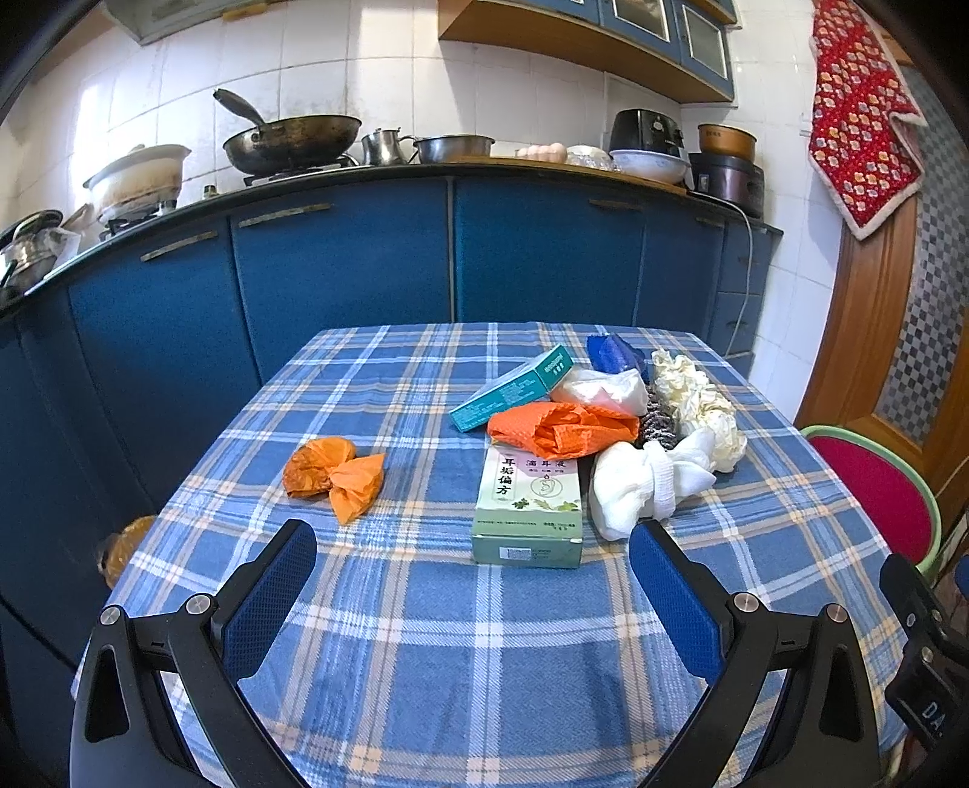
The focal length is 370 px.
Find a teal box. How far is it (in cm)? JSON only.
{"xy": [512, 388], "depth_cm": 24.9}
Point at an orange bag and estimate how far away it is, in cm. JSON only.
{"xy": [561, 429], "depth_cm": 20.9}
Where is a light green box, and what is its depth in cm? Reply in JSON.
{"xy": [529, 510], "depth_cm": 18.8}
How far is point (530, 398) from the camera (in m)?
0.243
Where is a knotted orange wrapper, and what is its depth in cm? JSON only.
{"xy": [334, 476], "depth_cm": 23.0}
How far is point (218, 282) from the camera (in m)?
0.482
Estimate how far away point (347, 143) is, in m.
0.645
